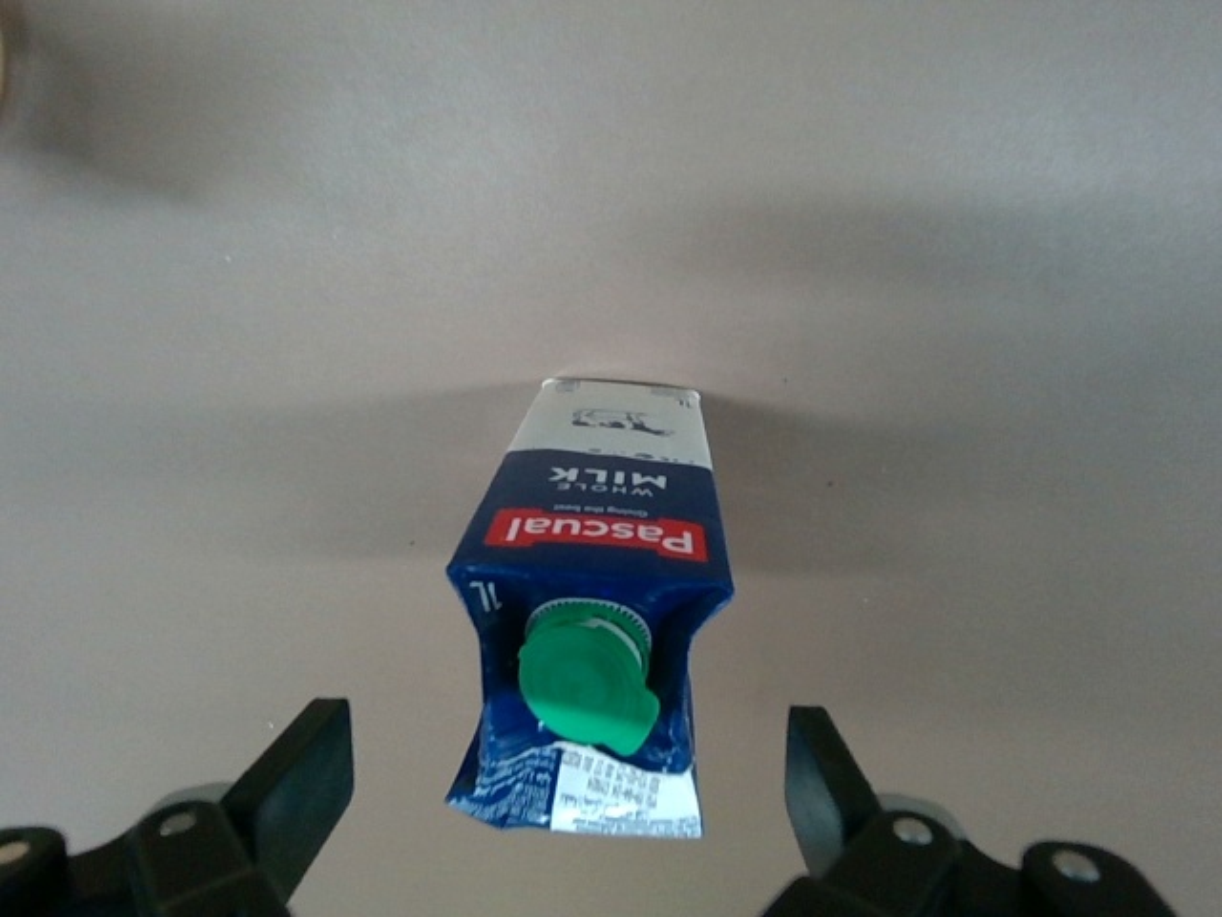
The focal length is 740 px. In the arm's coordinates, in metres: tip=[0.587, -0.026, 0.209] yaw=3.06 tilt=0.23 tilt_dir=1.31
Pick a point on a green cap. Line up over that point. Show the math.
Green cap: at (583, 660)
Going straight down, the gripper lands at: (574, 723)
Error right in the picture: about 0.003 m
Error up in the picture: about 0.016 m
Picture right, in the arm's axes = (cos(yaw), sin(yaw)) = (cos(3.06), sin(3.06)) = (-0.997, 0.082)
Picture up, in the arm's axes = (-sin(yaw), cos(yaw)) = (-0.082, -0.997)
Move = error right * picture right + error up * picture up = 0.003 * (-0.997, 0.082) + 0.016 * (-0.082, -0.997) = (-0.004, -0.016) m
Target = tip + move = (0.587, -0.026) + (-0.004, -0.016) = (0.583, -0.042) m
Distance to move = sqrt((-0.004)^2 + (-0.016)^2) = 0.016 m
Already lined up (within 0.02 m)? 0.016 < 0.02, so yes
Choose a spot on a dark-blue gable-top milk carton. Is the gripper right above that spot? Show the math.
Dark-blue gable-top milk carton: at (587, 572)
Going straight down, the gripper lands at: (574, 723)
Error right in the picture: about 0.003 m
Error up in the picture: about 0.031 m
Picture right, in the arm's axes = (cos(yaw), sin(yaw)) = (cos(3.06), sin(3.06)) = (-0.997, 0.082)
Picture up, in the arm's axes = (-sin(yaw), cos(yaw)) = (-0.082, -0.997)
Move = error right * picture right + error up * picture up = 0.003 * (-0.997, 0.082) + 0.031 * (-0.082, -0.997) = (-0.006, -0.031) m
Target = tip + move = (0.587, -0.026) + (-0.006, -0.031) = (0.581, -0.057) m
Distance to move = sqrt((-0.006)^2 + (-0.031)^2) = 0.032 m
Lined up (within 0.02 m)? 0.032 >= 0.02, so no
